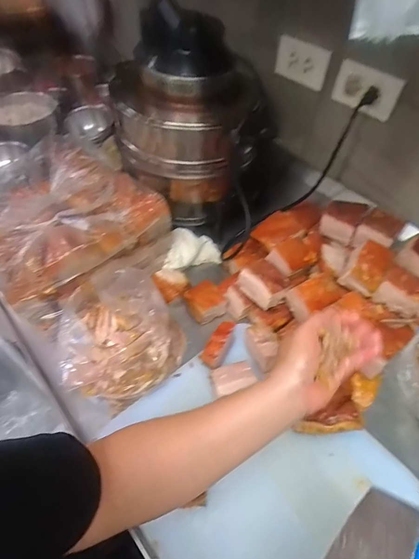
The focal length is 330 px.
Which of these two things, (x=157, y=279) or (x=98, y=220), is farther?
(x=157, y=279)

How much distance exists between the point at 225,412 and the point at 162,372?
19.4cm

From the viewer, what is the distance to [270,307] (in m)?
0.639

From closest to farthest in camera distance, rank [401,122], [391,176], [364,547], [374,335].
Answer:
[364,547] → [374,335] → [401,122] → [391,176]

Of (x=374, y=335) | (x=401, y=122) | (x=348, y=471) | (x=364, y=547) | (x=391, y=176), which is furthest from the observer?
(x=391, y=176)

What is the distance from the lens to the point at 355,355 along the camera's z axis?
1.314 feet

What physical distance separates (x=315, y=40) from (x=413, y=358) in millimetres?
665

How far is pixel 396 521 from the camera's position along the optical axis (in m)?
0.325

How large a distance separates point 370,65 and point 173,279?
1.767 ft

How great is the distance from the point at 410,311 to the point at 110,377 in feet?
1.658

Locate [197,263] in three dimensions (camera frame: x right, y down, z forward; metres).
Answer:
(-0.027, -0.036, 0.764)

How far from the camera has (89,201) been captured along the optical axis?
0.659 m

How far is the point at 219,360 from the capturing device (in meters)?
0.557

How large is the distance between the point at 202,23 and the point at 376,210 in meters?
0.491

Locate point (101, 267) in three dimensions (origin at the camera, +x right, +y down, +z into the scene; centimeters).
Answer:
(-19.9, -2.2, 60.4)

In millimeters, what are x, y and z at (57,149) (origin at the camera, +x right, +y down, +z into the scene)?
(-335, -286, 728)

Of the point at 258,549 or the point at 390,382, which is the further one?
the point at 390,382

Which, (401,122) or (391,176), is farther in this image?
(391,176)

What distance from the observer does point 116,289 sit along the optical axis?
1.786 ft

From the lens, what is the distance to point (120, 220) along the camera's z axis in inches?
24.52

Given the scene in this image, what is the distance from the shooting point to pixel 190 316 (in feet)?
2.275

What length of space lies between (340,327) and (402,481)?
279mm

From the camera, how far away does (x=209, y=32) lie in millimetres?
609
